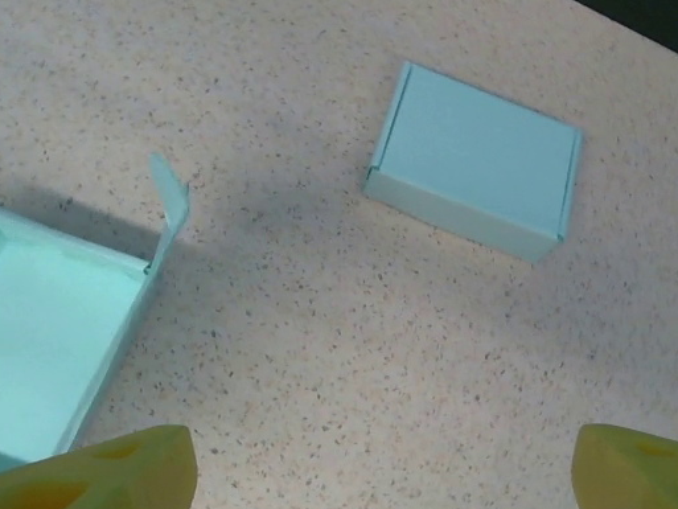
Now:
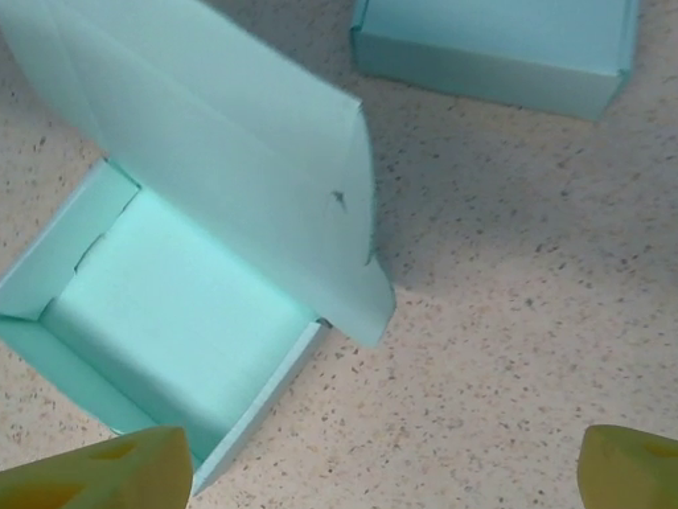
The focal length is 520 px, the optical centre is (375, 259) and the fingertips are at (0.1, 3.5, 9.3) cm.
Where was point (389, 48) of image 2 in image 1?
[394, 186]
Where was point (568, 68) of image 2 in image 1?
[523, 227]
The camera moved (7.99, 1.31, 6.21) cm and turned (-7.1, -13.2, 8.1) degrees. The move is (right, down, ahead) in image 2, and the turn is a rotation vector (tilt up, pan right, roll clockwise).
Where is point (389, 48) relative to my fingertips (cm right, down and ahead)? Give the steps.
Match in image 1: (394, 186)
Lens distortion: small
With the camera's turn undone = (394, 186) rotated by (7.1, 13.2, -8.1) degrees = (503, 104)
Disparity in x = 503 - 389 = 114 px
Pixels from centre = 503 - 375 = 128 px
Depth = (focal length · move right - pixels from centre · move ahead) / disparity = (520 · 7.99 - 128 · 6.21) / 114 = (4154.8 - 794.88) / 114 = 3359.92 / 114 = 29.5 cm
Right of the camera = (x - centre x) · depth / focal length = (389 - 375) · 29.5 / 520 = 0.8 cm
Down from the camera = (y - centre y) · depth / focal length = (48 - 259) · 29.5 / 520 = -12.0 cm
Offset = (right, down, depth) - fingertips = (0.8, -12.0, 29.5) - (0.1, 3.5, 9.3) = (0.7, -15.5, 20.2) cm
Would closing now pinch that exact spot? no
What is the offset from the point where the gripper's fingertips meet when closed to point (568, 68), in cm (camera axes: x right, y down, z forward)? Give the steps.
Match in image 1: (523, 227)
Lens distortion: small
With the camera's turn undone = (523, 227) rotated by (7.1, 13.2, -8.1) degrees = (657, 122)
Disparity in x = 657 - 568 = 89 px
Pixels from centre = 657 - 375 = 282 px
Depth = (focal length · move right - pixels from centre · move ahead) / disparity = (520 · 7.99 - 282 · 6.21) / 89 = (4154.8 - 1751.22) / 89 = 2403.58 / 89 = 27.0 cm
Right of the camera = (x - centre x) · depth / focal length = (568 - 375) · 27.0 / 520 = 10.0 cm
Down from the camera = (y - centre y) · depth / focal length = (68 - 259) · 27.0 / 520 = -9.9 cm
Offset = (right, down, depth) - fingertips = (10.0, -9.9, 27.0) - (0.1, 3.5, 9.3) = (9.9, -13.4, 17.7) cm
Would closing now pinch that exact spot? no
